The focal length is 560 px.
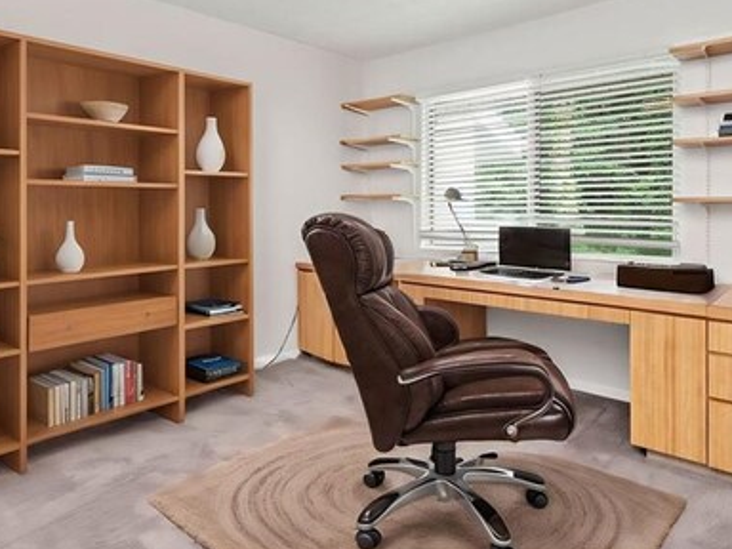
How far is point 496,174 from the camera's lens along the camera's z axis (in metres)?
4.05

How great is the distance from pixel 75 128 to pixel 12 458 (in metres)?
1.70

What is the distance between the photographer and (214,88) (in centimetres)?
355

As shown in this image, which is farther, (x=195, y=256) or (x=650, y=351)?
(x=195, y=256)

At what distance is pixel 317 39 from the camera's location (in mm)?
4129

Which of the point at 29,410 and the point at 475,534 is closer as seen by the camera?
the point at 475,534

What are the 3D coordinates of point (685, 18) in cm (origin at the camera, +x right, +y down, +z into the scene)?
(182, -147, 305)

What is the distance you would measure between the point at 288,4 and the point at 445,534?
3060mm

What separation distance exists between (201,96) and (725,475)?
3.55 metres

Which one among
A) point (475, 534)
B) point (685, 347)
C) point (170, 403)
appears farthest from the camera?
point (170, 403)

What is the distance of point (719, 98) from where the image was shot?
2.87 m

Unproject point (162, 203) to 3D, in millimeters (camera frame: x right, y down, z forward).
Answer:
(-1187, -427, 3234)

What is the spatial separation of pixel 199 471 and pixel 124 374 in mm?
799

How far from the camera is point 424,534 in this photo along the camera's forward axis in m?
2.12

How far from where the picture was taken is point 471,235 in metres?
4.22

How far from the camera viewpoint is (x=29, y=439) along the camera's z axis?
106 inches

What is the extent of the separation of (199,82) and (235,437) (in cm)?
209

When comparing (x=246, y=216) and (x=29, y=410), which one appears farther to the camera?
(x=246, y=216)

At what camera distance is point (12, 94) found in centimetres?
255

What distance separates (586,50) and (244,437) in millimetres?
3109

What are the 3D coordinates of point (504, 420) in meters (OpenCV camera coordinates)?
(0.46, 0.48, 1.89)

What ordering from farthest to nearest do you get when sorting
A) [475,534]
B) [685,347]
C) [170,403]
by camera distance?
[170,403] > [685,347] > [475,534]

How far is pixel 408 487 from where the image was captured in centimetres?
217
